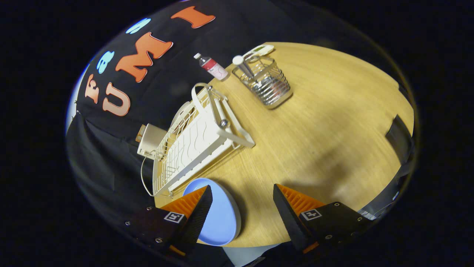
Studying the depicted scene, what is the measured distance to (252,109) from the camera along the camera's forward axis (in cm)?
28.0

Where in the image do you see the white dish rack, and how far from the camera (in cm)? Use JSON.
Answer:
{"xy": [196, 143], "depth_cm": 37.7}

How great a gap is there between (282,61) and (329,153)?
32.0 cm

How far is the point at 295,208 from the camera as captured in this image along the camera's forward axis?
3.21 inches

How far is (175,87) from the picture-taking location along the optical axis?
59.6cm

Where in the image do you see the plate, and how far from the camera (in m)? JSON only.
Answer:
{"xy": [221, 219], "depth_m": 0.190}

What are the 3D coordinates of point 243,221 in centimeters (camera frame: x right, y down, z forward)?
(0.5, 18.1, 18.1)

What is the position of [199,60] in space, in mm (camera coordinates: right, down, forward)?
(-161, -351, 358)

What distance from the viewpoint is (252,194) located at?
7.73 inches

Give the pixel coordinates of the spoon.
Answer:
[245,69]

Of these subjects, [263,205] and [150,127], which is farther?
[150,127]

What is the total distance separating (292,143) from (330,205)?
0.136 m

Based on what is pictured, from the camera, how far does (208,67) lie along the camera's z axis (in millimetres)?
377

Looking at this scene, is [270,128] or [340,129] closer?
[340,129]

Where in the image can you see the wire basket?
(266, 82)

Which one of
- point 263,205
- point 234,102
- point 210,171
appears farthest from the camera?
point 234,102

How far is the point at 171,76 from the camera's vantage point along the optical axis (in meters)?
0.530

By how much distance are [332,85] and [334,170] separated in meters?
0.182

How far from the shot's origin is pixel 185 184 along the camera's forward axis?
34.4 centimetres

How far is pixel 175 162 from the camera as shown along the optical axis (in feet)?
1.397

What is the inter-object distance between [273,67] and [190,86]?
633 millimetres

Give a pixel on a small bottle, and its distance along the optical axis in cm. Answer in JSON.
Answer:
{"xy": [212, 67], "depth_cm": 37.6}
